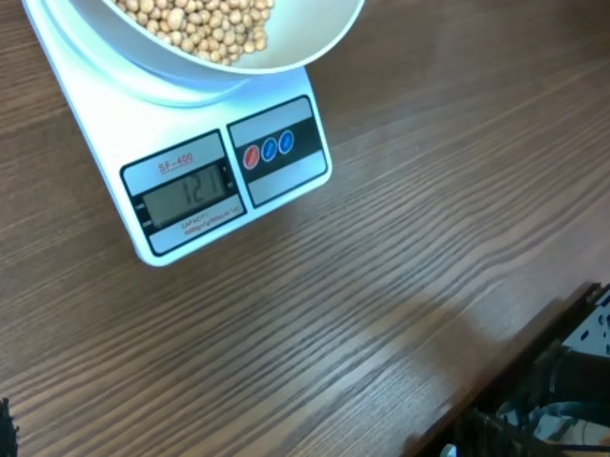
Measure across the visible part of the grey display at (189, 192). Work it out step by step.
True span: about 4.9 cm
Edge pixels: (150, 212), (221, 177)
Span in the image = sqrt((221 - 150)^2 + (212 - 177)^2) = 79 px
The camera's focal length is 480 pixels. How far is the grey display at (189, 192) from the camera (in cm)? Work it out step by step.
Distance from the camera = focal length * true span / span in the image = 480 * 4.9 / 79 = 29.8 cm
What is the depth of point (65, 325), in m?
0.266
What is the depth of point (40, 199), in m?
0.258
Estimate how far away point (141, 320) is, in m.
0.287
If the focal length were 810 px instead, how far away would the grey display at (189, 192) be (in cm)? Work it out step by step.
Distance from the camera = focal length * true span / span in the image = 810 * 4.9 / 79 = 50.2 cm
